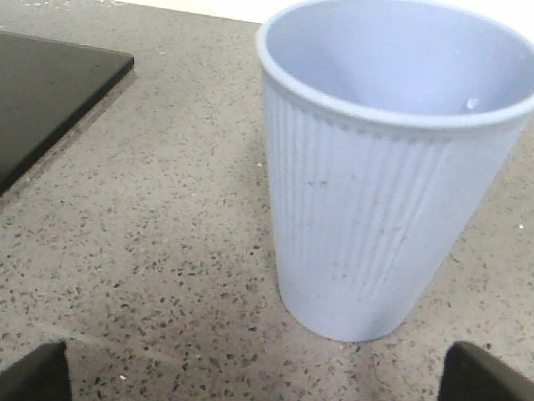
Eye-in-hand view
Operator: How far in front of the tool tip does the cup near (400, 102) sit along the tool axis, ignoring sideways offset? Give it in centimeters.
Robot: Roughly 9.1 cm.
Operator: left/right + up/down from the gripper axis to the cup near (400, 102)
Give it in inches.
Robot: Shift 1.9 in to the right and 2.0 in up.
